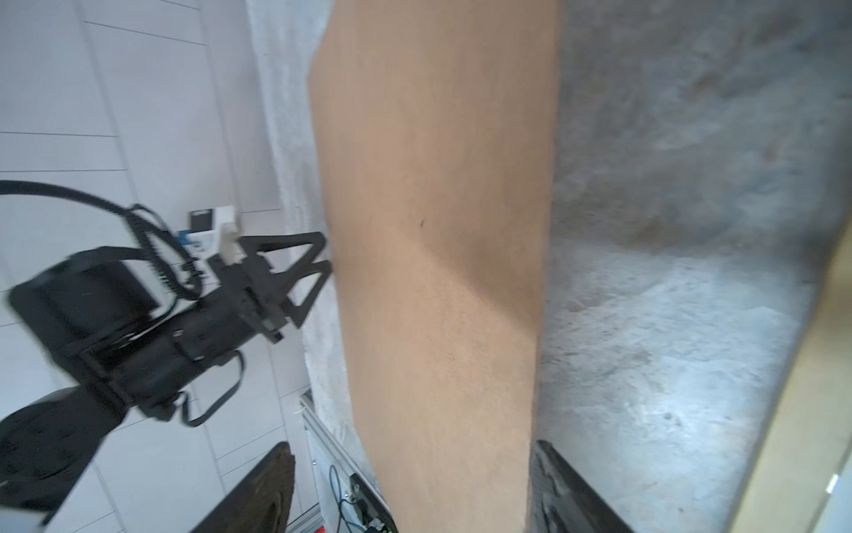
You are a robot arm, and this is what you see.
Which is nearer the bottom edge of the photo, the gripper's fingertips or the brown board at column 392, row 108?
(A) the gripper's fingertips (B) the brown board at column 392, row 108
(A) the gripper's fingertips
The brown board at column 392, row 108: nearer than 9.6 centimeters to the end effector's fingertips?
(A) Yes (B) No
(B) No
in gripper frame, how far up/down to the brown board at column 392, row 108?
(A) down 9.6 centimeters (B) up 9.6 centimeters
(B) up 9.6 centimeters
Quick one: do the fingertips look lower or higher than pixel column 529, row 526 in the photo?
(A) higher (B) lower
(A) higher
